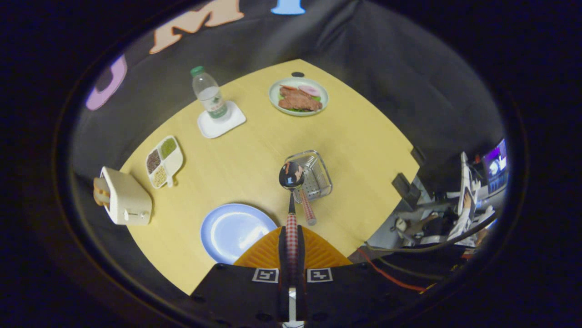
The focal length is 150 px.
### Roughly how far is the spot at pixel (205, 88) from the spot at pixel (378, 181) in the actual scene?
~54.4 cm.

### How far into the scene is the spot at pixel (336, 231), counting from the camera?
~33.4 cm.

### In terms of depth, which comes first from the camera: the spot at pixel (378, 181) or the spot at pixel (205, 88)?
The spot at pixel (205, 88).

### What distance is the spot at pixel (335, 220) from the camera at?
~34.3 cm.

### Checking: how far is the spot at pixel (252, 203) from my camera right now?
~34.4 cm.

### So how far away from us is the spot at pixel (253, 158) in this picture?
~38.0 cm.

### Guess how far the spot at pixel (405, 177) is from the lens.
~38.2 cm.

